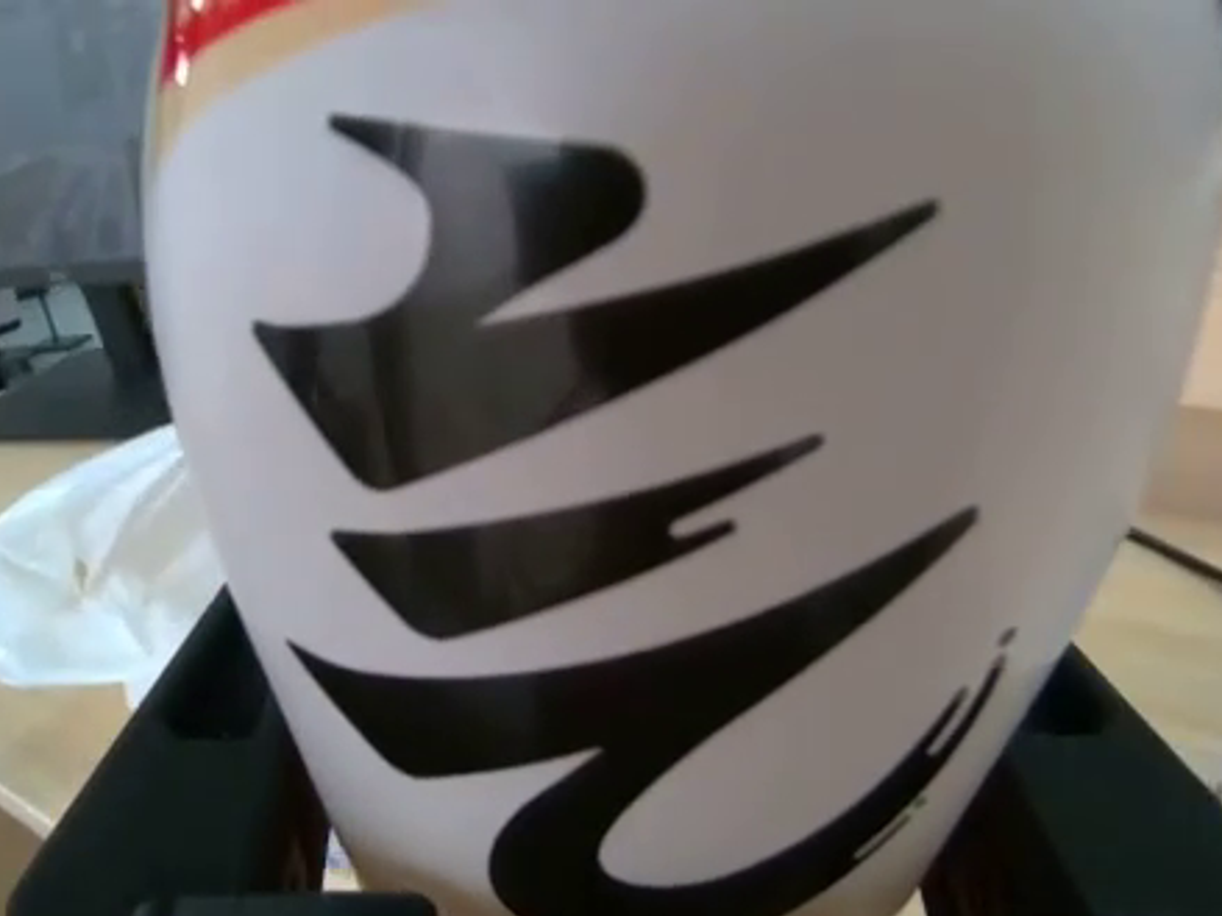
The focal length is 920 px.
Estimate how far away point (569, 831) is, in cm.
6.7
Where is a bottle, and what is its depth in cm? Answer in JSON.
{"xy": [680, 474], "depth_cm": 5.3}
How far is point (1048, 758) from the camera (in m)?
0.08
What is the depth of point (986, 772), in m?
0.07
